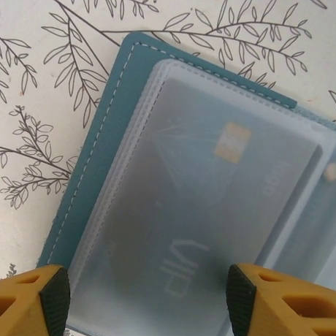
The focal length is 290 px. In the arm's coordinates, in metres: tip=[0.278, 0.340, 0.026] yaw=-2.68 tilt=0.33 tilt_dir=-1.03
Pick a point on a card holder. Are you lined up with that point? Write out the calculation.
Card holder: at (91, 152)
Spot straight below the gripper: (148, 272)
Error right in the image ~ -0.019 m
Error up in the image ~ 0.041 m
Image right, in the arm's axes = (cos(yaw), sin(yaw)) = (cos(-2.68), sin(-2.68)) = (-0.895, -0.445)
Image up, in the arm's axes = (-sin(yaw), cos(yaw)) = (0.445, -0.895)
Move = error right * image right + error up * image up = -0.019 * (-0.895, -0.445) + 0.041 * (0.445, -0.895) = (0.035, -0.028) m
Goal = tip + move = (0.278, 0.340) + (0.035, -0.028) = (0.313, 0.312) m
Distance to move = sqrt(0.035**2 + (-0.028)**2) = 0.045 m
Lined up (within 0.02 m)? 0.045 >= 0.02, so no
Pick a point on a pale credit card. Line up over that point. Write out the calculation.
Pale credit card: at (204, 196)
Spot straight below the gripper: (148, 272)
Error right in the image ~ 0.018 m
Error up in the image ~ 0.027 m
Image right, in the arm's axes = (cos(yaw), sin(yaw)) = (cos(-2.68), sin(-2.68)) = (-0.895, -0.445)
Image up, in the arm's axes = (-sin(yaw), cos(yaw)) = (0.445, -0.895)
Move = error right * image right + error up * image up = 0.018 * (-0.895, -0.445) + 0.027 * (0.445, -0.895) = (-0.004, -0.032) m
Goal = tip + move = (0.278, 0.340) + (-0.004, -0.032) = (0.274, 0.308) m
Distance to move = sqrt((-0.004)**2 + (-0.032)**2) = 0.032 m
Lined up before the move (within 0.02 m)? 0.032 >= 0.02, so no
